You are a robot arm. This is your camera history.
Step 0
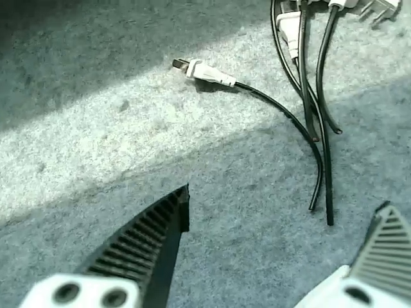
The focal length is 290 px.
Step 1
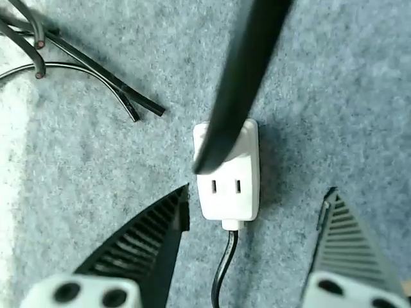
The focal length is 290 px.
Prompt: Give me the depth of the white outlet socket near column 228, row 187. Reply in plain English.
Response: It's about 5.4 in away.

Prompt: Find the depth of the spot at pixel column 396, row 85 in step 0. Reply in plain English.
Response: Around 8.6 in.

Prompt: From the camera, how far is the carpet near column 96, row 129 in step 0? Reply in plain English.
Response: It's roughly 9.8 in from the lens.

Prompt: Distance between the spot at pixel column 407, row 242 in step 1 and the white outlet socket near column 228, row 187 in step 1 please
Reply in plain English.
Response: I get 3.5 in.

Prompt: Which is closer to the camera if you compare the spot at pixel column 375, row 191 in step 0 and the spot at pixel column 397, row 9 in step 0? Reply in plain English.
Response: Looks like the spot at pixel column 375, row 191 in step 0.

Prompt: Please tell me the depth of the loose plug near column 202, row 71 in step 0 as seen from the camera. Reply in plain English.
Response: The loose plug near column 202, row 71 in step 0 sits about 9.4 in away.

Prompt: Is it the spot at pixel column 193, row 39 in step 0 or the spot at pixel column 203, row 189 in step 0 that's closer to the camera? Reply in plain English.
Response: The closer one is the spot at pixel column 203, row 189 in step 0.

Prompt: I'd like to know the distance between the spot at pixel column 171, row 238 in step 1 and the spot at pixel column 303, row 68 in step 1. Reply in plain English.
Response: It comes to 3.9 in.

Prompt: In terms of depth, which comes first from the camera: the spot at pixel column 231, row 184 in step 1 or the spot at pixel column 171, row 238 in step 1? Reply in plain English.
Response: The spot at pixel column 171, row 238 in step 1, by the look of it.

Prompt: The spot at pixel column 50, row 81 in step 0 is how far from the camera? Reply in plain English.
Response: Somewhere near 10.7 in.

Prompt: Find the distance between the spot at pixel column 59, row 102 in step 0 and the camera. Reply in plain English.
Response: I'd say 10.4 in.

